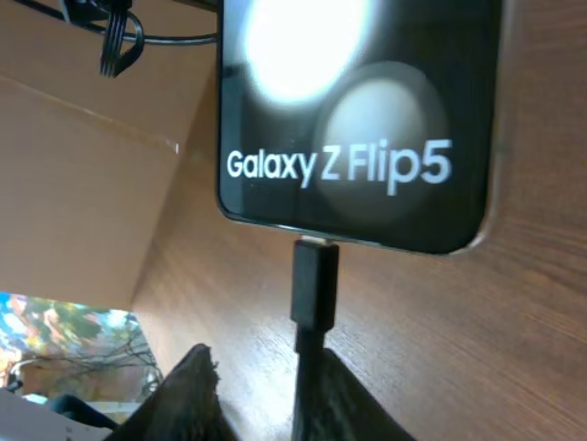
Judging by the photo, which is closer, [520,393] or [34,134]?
[520,393]

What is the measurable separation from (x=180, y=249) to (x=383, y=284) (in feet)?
1.583

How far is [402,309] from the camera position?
35.0 cm

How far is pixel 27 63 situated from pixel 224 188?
0.796 meters

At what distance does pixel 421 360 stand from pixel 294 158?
288 mm

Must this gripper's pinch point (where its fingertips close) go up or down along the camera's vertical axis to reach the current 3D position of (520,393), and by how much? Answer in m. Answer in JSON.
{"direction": "down", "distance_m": 0.078}

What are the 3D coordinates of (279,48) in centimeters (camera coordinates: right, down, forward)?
(-0.3, -3.8, 8.8)

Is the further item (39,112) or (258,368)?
(39,112)

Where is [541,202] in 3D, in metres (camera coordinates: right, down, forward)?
(0.172, -0.012, 0.288)

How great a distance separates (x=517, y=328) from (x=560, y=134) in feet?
0.454

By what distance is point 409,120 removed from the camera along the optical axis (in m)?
0.068

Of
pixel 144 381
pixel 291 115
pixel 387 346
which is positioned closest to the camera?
pixel 291 115

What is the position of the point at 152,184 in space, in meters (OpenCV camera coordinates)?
(-0.312, -0.080, 0.856)

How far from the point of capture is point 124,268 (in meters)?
0.871

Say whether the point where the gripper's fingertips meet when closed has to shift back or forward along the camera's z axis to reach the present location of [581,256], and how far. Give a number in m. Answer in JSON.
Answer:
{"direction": "forward", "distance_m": 0.167}

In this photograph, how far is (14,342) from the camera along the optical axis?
6.602 feet

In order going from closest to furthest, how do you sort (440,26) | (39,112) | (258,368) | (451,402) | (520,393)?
(440,26), (520,393), (451,402), (258,368), (39,112)

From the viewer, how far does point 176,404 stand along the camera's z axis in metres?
0.068

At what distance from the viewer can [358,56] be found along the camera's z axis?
0.073 metres

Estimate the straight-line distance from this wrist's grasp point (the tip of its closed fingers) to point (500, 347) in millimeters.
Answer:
247

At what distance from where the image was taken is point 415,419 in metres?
0.317

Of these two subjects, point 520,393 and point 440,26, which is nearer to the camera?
point 440,26

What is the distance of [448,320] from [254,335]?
0.860 ft

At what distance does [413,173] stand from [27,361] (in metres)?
2.541

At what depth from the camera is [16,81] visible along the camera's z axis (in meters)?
0.686

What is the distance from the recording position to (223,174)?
106mm

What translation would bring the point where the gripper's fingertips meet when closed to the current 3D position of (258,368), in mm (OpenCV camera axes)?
(-36, 145, 388)
